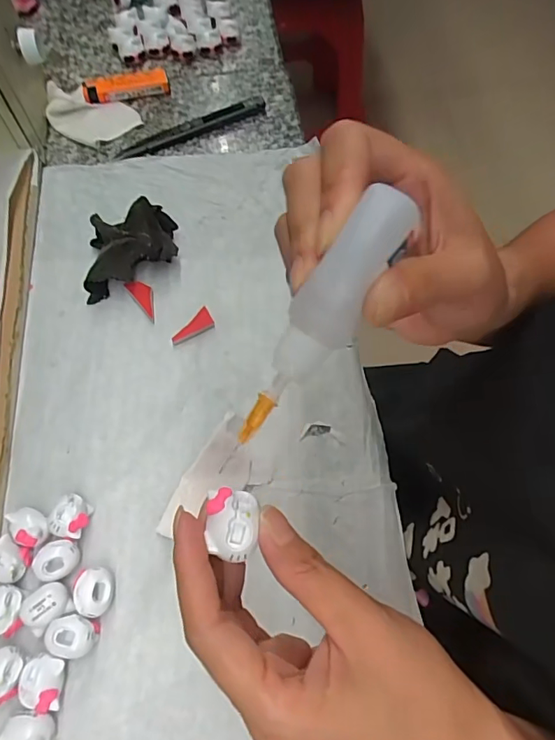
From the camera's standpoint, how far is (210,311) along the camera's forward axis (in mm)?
372

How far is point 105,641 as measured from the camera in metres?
0.28

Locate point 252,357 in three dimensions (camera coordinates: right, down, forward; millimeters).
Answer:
(-18, -9, 361)

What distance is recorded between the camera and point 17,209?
39.7cm

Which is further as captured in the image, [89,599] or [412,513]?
[412,513]

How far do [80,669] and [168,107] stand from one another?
1.512 feet

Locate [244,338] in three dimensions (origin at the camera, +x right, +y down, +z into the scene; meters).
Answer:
(-0.024, -0.023, 0.366)

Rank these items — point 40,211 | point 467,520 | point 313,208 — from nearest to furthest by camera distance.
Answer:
1. point 313,208
2. point 467,520
3. point 40,211

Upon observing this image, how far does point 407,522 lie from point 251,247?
0.771 ft

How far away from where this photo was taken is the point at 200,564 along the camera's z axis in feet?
0.57

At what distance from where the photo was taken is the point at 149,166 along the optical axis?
43.8cm

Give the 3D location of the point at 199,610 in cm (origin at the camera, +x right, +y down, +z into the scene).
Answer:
(-2.5, 7.8, 16.4)

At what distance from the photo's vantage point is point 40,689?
259 mm

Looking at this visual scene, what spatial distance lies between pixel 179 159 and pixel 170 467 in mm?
278

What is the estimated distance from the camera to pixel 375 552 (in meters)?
0.30

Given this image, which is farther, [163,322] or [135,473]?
[163,322]

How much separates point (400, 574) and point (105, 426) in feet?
0.69

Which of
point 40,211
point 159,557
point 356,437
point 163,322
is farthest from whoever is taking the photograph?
point 40,211

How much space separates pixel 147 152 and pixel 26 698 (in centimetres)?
40.6

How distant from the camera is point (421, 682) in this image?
0.527 feet

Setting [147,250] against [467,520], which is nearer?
[467,520]

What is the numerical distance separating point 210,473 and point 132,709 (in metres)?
0.13

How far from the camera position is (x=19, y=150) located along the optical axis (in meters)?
0.42
